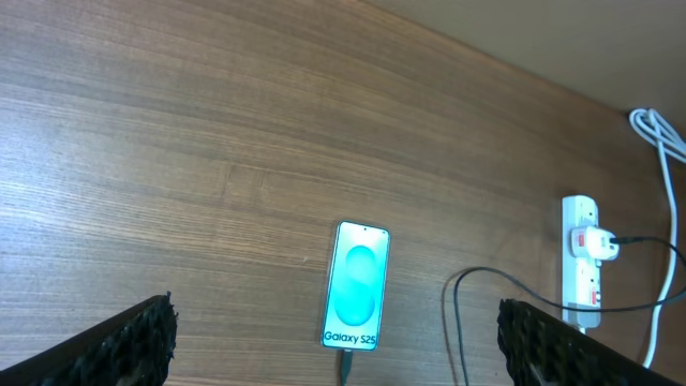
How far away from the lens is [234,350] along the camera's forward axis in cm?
36.2

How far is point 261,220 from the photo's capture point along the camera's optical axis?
0.40 m

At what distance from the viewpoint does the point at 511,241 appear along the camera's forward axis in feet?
1.74

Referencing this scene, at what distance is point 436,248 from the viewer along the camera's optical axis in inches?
18.78

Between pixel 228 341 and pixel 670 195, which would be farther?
pixel 670 195

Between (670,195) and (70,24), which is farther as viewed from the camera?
(670,195)

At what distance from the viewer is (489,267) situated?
50.4 cm

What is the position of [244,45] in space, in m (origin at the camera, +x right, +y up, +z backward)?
(-0.123, 0.184, -0.429)

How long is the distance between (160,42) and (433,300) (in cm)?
46.0

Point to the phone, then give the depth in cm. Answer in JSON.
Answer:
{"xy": [356, 284], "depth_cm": 41.7}

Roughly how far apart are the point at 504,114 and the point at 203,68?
0.46 metres

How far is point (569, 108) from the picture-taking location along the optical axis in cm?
64.0

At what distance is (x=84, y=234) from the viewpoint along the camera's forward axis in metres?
0.33

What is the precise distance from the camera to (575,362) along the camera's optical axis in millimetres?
69

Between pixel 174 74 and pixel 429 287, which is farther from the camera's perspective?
pixel 429 287

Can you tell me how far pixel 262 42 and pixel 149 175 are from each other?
0.699ft

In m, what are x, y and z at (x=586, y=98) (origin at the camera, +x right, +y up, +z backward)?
(0.471, 0.185, -0.667)

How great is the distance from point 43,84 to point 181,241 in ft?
0.68
